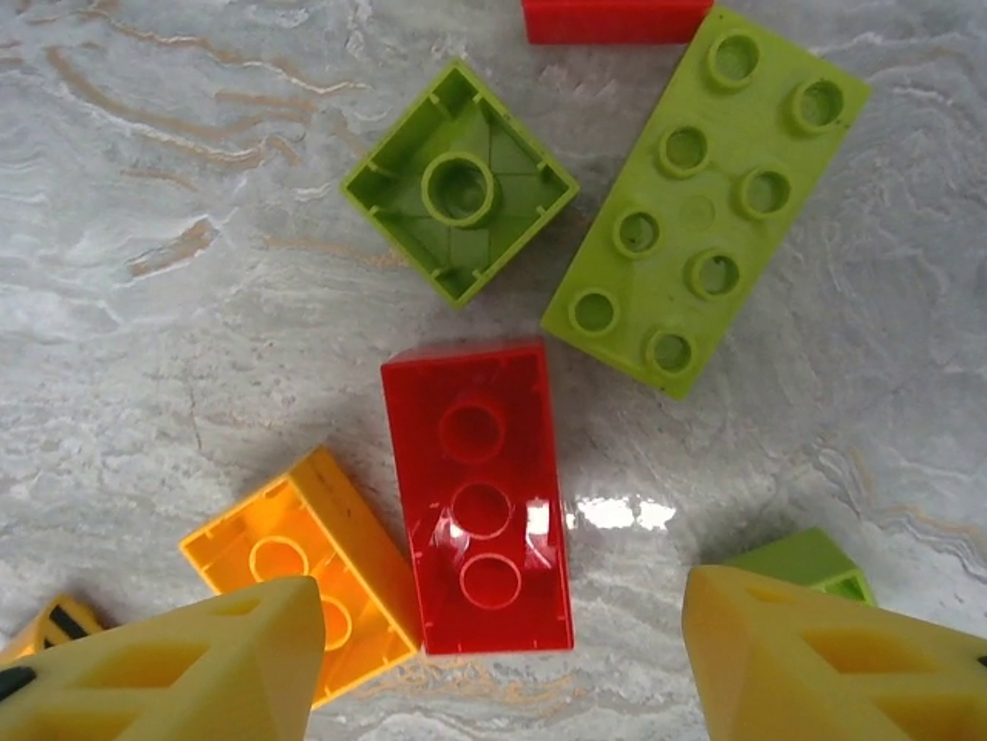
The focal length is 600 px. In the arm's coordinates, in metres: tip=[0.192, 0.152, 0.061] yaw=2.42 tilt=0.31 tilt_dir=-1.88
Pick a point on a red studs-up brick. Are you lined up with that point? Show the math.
Red studs-up brick: pixel (478, 494)
Going straight down, the gripper lands at: (519, 524)
Gap right in the image ~ -0.008 m
Gap up in the image ~ 0.006 m
Image right, in the arm's axes = (cos(yaw), sin(yaw)) = (cos(2.42), sin(2.42)) = (-0.751, 0.661)
Image up, in the arm's axes = (-sin(yaw), cos(yaw)) = (-0.661, -0.751)
Move = gap right * image right + gap up * image up = -0.008 * (-0.751, 0.661) + 0.006 * (-0.661, -0.751) = (0.002, -0.010) m
New position = tip + move = (0.192, 0.152) + (0.002, -0.010) = (0.194, 0.142) m
Length of the move = sqrt(0.002**2 + (-0.010)**2) = 0.010 m
Lined up (within 0.02 m)? 0.010 < 0.02, so yes
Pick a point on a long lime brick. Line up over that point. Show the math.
Long lime brick: pixel (705, 201)
Going straight down, the gripper lands at: (519, 524)
Gap right in the image ~ 0.035 m
Gap up in the image ~ 0.062 m
Image right, in the arm's axes = (cos(yaw), sin(yaw)) = (cos(2.42), sin(2.42)) = (-0.751, 0.661)
Image up, in the arm's axes = (-sin(yaw), cos(yaw)) = (-0.661, -0.751)
Move = gap right * image right + gap up * image up = 0.035 * (-0.751, 0.661) + 0.062 * (-0.661, -0.751) = (-0.067, -0.023) m
New position = tip + move = (0.192, 0.152) + (-0.067, -0.023) = (0.125, 0.129) m
Length of the move = sqrt((-0.067)**2 + (-0.023)**2) = 0.071 m
Lined up to begin with (within 0.02 m)? 0.071 >= 0.02, so no
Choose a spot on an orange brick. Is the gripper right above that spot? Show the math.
Orange brick: pixel (309, 556)
Going straight down, the gripper lands at: (519, 524)
Gap right in the image ~ -0.044 m
Gap up in the image ~ -0.008 m
Image right, in the arm's axes = (cos(yaw), sin(yaw)) = (cos(2.42), sin(2.42)) = (-0.751, 0.661)
Image up, in the arm's axes = (-sin(yaw), cos(yaw)) = (-0.661, -0.751)
Move = gap right * image right + gap up * image up = -0.044 * (-0.751, 0.661) + (-0.008) * (-0.661, -0.751) = (0.038, -0.023) m
New position = tip + move = (0.192, 0.152) + (0.038, -0.023) = (0.230, 0.129) m
Length of the move = sqrt(0.038**2 + (-0.023)**2) = 0.044 m
Lined up (within 0.02 m)? 0.044 >= 0.02, so no
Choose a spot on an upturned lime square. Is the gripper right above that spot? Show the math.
Upturned lime square: pixel (458, 181)
Going straight down, the gripper lands at: (519, 524)
Gap right in the image ~ -0.011 m
Gap up in the image ~ 0.068 m
Image right, in the arm's axes = (cos(yaw), sin(yaw)) = (cos(2.42), sin(2.42)) = (-0.751, 0.661)
Image up, in the arm's axes = (-sin(yaw), cos(yaw)) = (-0.661, -0.751)
Move = gap right * image right + gap up * image up = -0.011 * (-0.751, 0.661) + 0.068 * (-0.661, -0.751) = (-0.037, -0.058) m
New position = tip + move = (0.192, 0.152) + (-0.037, -0.058) = (0.155, 0.094) m
Length of the move = sqrt((-0.037)**2 + (-0.058)**2) = 0.069 m
Lined up (within 0.02 m)? 0.069 >= 0.02, so no
